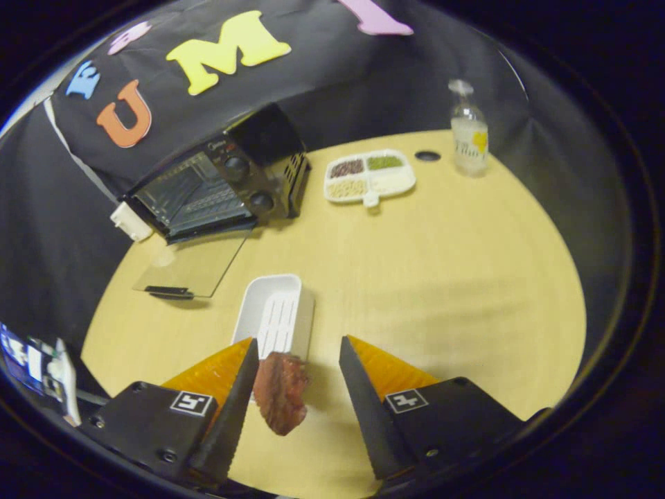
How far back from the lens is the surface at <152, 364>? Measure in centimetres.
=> 22.6 cm
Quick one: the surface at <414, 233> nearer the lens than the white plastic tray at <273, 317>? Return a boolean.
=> false
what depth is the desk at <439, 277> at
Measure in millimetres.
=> 231 mm
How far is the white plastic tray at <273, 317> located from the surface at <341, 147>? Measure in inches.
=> 19.4 in
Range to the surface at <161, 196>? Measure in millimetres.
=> 399 mm
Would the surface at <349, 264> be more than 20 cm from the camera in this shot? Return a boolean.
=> true
